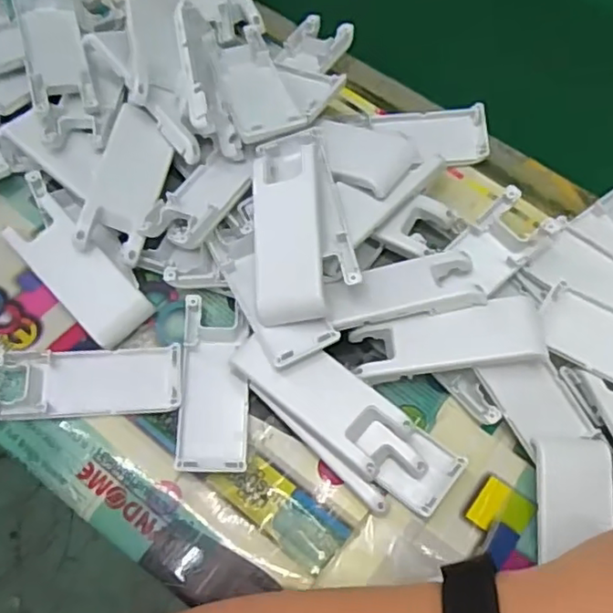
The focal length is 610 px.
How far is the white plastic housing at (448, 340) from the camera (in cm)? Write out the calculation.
Edges: (356, 369), (544, 339)
Physical size ~ 10.5 cm
Size in the image = sqrt((544 - 356)**2 + (369 - 339)**2) = 190 px
Distance from the camera = focal length * physical size / size in the image = 610 * 10.5 / 190 = 33.7 cm
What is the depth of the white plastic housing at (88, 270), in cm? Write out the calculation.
Edges: (26, 176), (150, 317)
Physical size ~ 11.4 cm
Size in the image = sqrt((150 - 26)**2 + (317 - 176)**2) = 188 px
Distance from the camera = focal length * physical size / size in the image = 610 * 11.4 / 188 = 37.0 cm
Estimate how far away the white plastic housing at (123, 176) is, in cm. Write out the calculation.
Edges: (139, 108), (82, 249)
Physical size ~ 9.3 cm
Size in the image = sqrt((139 - 82)**2 + (249 - 108)**2) = 152 px
Distance from the camera = focal length * physical size / size in the image = 610 * 9.3 / 152 = 37.3 cm
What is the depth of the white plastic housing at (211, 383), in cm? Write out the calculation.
Edges: (197, 294), (192, 472)
Physical size ~ 10.3 cm
Size in the image = sqrt((197 - 192)**2 + (472 - 294)**2) = 178 px
Distance from the camera = focal length * physical size / size in the image = 610 * 10.3 / 178 = 35.3 cm
